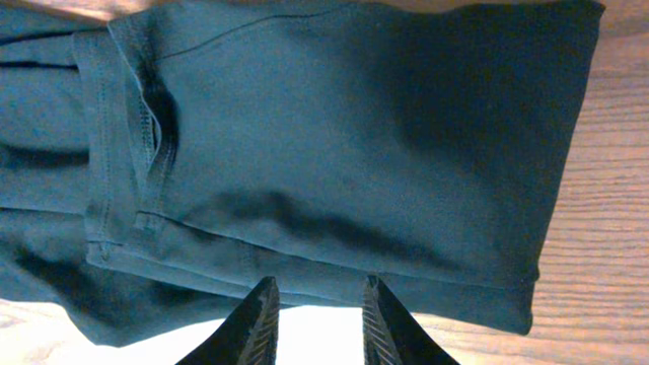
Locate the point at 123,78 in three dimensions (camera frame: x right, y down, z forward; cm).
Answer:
(-10.8, -5.6, 17.8)

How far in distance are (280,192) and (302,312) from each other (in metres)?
0.084

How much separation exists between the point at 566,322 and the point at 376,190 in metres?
0.137

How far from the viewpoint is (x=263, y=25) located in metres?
0.158

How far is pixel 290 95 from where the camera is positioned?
0.541 ft

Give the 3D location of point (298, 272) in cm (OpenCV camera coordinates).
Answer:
(-1.3, 5.0, 18.1)

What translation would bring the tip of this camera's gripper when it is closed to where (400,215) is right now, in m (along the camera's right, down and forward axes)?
(0.040, -0.017, 0.073)

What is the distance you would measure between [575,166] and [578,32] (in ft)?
0.204

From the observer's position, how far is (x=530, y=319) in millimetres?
181

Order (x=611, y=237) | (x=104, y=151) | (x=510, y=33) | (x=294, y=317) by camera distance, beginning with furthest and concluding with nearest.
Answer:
1. (x=294, y=317)
2. (x=104, y=151)
3. (x=611, y=237)
4. (x=510, y=33)

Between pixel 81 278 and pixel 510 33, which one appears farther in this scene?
pixel 81 278

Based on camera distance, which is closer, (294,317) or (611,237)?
(611,237)

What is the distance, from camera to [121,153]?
190mm

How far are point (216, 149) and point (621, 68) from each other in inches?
7.79

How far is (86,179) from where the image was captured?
19.8 centimetres

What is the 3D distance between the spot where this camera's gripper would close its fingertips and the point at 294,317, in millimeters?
130

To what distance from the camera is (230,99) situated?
17.1 centimetres

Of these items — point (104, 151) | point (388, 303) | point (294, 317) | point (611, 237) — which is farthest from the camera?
point (294, 317)

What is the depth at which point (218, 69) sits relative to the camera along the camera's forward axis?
0.554 ft

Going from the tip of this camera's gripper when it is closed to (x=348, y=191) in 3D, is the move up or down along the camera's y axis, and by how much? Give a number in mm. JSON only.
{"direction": "up", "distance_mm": 29}

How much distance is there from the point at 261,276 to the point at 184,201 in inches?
2.45

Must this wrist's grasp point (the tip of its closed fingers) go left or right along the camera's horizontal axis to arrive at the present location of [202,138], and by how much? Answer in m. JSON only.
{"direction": "left", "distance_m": 0.065}

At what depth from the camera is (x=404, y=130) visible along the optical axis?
6.20 inches

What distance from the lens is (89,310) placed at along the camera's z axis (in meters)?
0.215

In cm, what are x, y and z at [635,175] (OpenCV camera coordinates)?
(15.2, -0.2, 15.8)

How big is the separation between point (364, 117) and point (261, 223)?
0.259 ft

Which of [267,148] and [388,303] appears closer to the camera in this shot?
[388,303]
